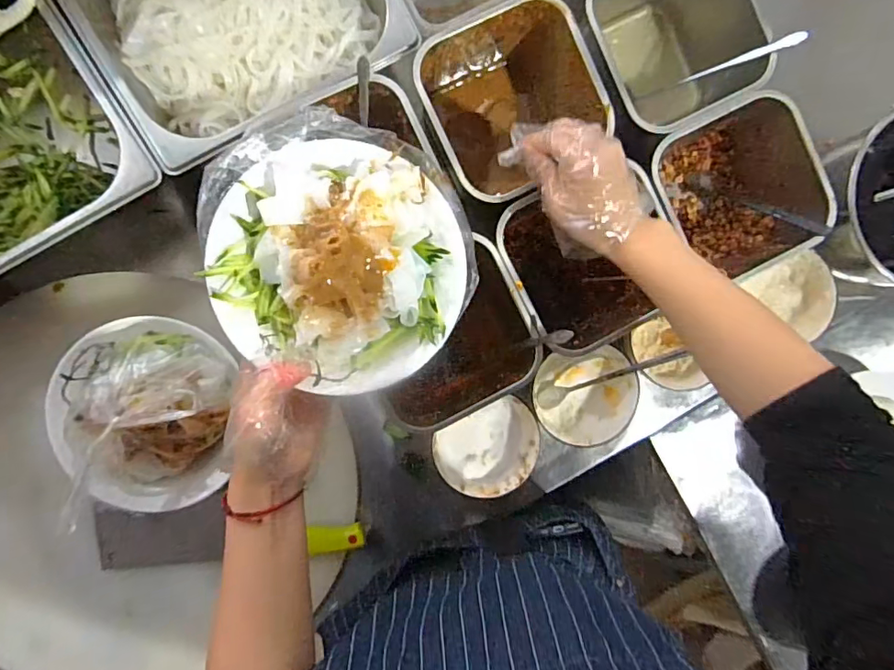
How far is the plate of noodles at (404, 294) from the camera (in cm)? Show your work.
Opposite edges: (204, 263), (466, 263)
True size ≈ 19.0 cm
Size in pixels = 466 - 204 = 262 px
Focal length ≈ 530 px
Depth = focal length * true size / size in pixels = 530 * 19.0 / 262 = 38.4 cm
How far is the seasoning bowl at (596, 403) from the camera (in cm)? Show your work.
Opposite edges: (532, 393), (640, 393)
True size ≈ 11.9 cm
Size in pixels = 640 - 532 = 108 px
Depth = focal length * true size / size in pixels = 530 * 11.9 / 108 = 58.4 cm
